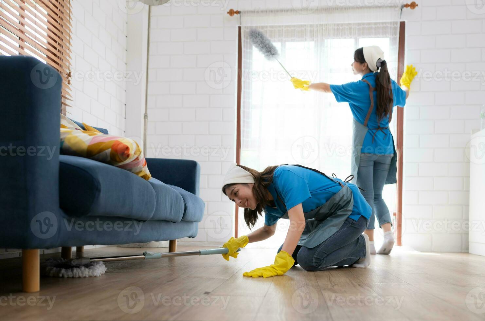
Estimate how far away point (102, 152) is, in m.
1.603
